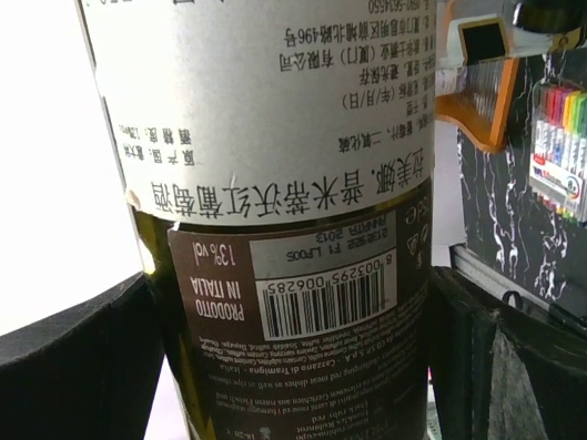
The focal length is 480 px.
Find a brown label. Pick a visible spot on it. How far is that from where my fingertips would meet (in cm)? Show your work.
Where the fingertips would meet: at (301, 274), depth ~ 14.9 cm
Brown label: at (304, 296), depth ~ 8.9 cm
Ahead = object depth - fingertip depth = 8.9 - 14.9 = -6.0 cm
Right of the fingertips ~ 0.4 cm
Down from the fingertips ~ -0.3 cm
Straight-line distance = sqrt(ahead**2 + right**2 + down**2) = sqrt((-6.0)**2 + 0.4**2 + (-0.3)**2) = 6.0 cm
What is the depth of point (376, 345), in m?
0.099
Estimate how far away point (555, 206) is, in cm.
57.3
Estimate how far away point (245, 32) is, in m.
0.070
